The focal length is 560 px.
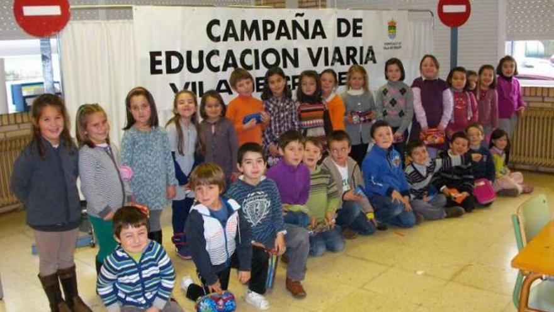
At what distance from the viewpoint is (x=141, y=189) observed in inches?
150

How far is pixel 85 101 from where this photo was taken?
4605mm

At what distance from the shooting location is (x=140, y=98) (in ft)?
12.2

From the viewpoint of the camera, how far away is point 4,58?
227 inches

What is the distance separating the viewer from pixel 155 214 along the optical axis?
154 inches

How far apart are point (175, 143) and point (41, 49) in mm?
1197

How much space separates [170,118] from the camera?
4.52 meters

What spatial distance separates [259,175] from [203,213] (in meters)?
0.50

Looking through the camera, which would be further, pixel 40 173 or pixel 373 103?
pixel 373 103

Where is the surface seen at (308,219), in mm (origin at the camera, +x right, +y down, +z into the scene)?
(240, 475, 4199)

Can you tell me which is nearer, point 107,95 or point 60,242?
point 60,242

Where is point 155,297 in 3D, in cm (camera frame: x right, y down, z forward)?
(-62, 73, 286)

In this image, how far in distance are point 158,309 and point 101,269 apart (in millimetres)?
350

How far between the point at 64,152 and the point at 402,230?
296 centimetres

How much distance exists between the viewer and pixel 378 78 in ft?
21.5

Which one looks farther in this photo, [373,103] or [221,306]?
[373,103]

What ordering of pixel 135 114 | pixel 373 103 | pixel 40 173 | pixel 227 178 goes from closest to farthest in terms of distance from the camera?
pixel 40 173 → pixel 135 114 → pixel 227 178 → pixel 373 103

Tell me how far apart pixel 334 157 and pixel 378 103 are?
1404 mm

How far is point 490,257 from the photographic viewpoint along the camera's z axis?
4.21m

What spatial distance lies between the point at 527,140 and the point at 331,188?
3825mm

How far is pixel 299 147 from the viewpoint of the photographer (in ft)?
13.0

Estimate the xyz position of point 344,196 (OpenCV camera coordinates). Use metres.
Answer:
(0.57, 0.35, 4.71)

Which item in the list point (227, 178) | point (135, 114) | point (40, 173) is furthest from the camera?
point (227, 178)
